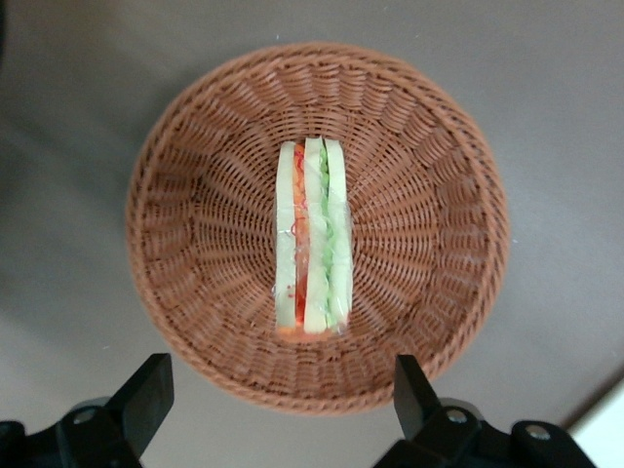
Operator: Can you tell whether the basket is broader than 0.5 m? Reply YES or NO.
Robot: NO
Operator: How far away from the viewer does the basket sit? [m]
Robot: 0.315 m
